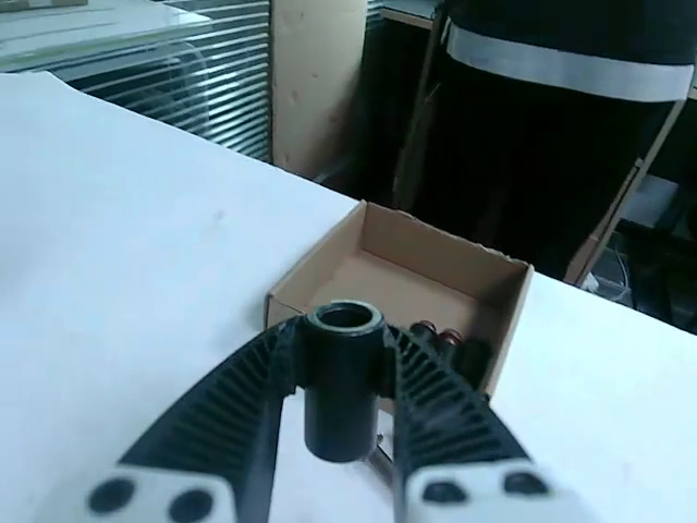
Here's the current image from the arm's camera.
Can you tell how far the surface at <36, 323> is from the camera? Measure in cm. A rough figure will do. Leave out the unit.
33
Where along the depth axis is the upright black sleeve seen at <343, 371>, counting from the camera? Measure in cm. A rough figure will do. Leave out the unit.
13
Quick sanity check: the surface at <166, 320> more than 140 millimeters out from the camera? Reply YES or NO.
YES.
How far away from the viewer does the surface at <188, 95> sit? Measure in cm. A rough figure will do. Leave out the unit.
96
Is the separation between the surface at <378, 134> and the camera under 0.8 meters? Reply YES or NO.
NO.
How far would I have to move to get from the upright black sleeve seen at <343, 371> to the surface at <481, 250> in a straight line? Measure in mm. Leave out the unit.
294
